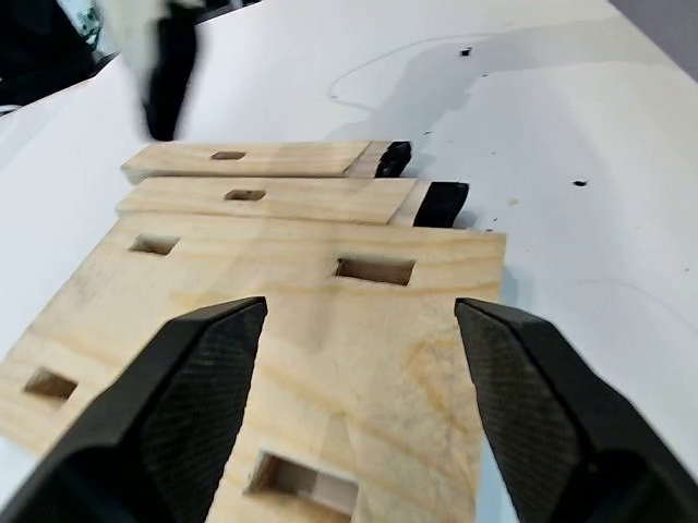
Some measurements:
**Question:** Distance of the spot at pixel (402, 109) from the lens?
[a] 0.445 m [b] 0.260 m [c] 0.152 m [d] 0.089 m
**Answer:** b

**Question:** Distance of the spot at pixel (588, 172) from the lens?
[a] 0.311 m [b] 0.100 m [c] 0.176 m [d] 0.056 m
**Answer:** c

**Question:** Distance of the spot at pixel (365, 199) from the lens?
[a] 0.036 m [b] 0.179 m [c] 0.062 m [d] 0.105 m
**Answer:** b

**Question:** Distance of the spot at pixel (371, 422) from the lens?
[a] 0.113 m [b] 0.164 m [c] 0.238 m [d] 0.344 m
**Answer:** a

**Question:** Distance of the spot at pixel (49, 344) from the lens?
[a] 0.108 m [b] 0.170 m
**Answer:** b

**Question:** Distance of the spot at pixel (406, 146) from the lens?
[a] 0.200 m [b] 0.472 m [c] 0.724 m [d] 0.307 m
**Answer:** a

